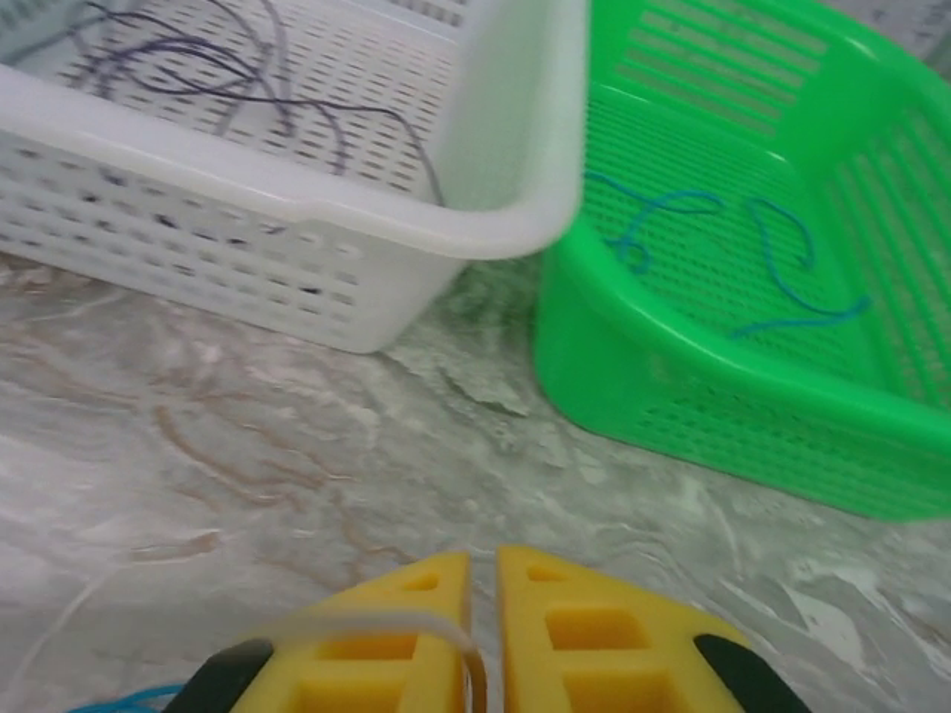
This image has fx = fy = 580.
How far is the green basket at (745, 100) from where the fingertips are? 44.9 centimeters.
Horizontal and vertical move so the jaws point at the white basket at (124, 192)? Left by 9.5 centimeters and up by 4.6 centimeters.
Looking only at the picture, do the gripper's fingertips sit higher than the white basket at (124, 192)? No.
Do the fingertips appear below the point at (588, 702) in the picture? No.
